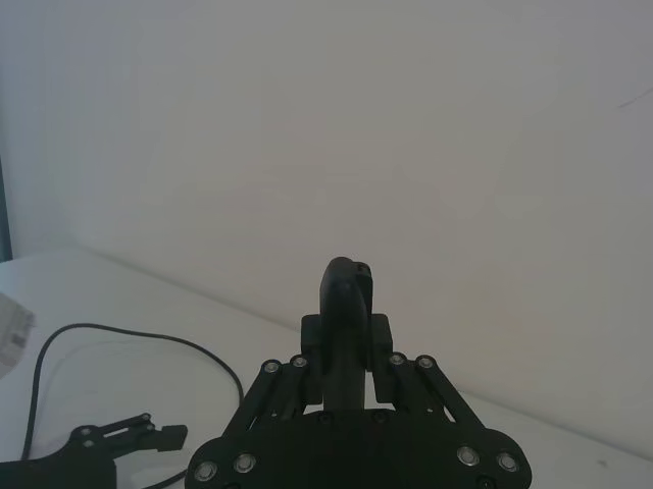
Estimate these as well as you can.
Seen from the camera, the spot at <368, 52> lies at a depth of 42.6 cm.
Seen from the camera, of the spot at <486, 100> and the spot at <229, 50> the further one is the spot at <229, 50>.
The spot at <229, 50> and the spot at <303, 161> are 16.8 cm apart.
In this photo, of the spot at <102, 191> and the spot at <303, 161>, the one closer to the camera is the spot at <303, 161>.
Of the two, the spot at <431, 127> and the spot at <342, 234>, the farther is the spot at <342, 234>.
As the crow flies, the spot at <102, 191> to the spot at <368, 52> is 51.5 cm.
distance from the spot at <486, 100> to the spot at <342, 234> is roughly 22.4 cm
